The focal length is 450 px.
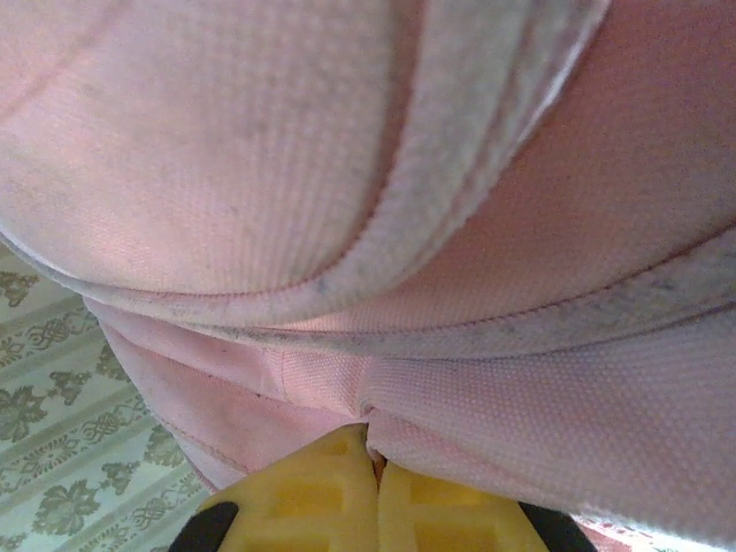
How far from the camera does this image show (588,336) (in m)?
0.073

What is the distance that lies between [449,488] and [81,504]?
68.0 cm

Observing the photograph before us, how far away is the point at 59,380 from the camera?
564 millimetres

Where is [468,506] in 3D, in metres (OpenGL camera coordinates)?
(0.013, -0.032, -0.061)

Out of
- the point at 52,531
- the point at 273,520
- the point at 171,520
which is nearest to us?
the point at 273,520

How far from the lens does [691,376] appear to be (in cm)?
6.6

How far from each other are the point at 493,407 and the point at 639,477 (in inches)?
0.89

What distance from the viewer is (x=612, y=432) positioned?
0.221 ft

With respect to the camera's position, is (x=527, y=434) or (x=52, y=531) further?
(x=52, y=531)

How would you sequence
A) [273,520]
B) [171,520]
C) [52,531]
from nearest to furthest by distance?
[273,520] → [52,531] → [171,520]

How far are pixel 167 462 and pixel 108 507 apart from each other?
0.084 metres

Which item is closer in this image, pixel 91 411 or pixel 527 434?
pixel 527 434

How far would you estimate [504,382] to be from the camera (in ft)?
0.252

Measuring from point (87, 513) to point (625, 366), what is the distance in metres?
0.709

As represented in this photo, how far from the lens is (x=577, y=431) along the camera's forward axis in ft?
0.225

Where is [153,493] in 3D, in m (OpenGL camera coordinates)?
(-0.304, -0.304, -0.619)

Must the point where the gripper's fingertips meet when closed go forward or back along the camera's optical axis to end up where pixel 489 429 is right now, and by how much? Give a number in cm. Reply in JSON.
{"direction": "back", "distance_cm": 2.0}

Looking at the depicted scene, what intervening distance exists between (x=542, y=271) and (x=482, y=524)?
0.133 feet

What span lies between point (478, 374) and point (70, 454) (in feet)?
2.184

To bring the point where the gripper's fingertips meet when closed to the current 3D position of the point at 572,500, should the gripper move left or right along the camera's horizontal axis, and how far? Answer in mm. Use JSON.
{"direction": "right", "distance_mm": 29}

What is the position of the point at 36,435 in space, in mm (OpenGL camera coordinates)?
(-413, -197, -547)

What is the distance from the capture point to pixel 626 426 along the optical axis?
6.7 cm

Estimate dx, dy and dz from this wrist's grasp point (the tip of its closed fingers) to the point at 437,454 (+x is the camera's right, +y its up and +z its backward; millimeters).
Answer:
(10, 6, 20)

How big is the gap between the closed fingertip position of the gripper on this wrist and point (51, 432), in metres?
0.634

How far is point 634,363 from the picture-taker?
7.0cm

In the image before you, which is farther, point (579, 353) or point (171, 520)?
point (171, 520)

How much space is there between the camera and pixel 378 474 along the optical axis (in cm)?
7.2
